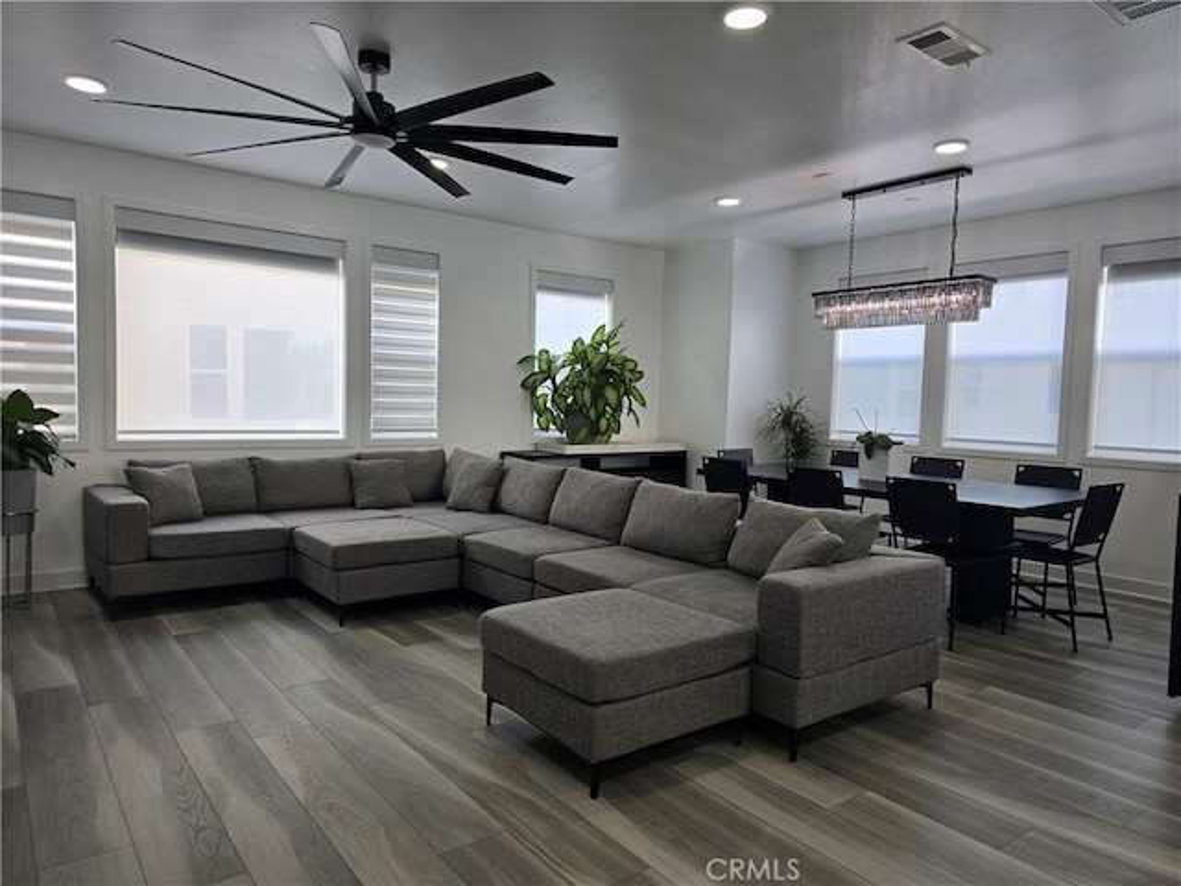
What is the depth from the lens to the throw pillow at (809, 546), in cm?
317.6
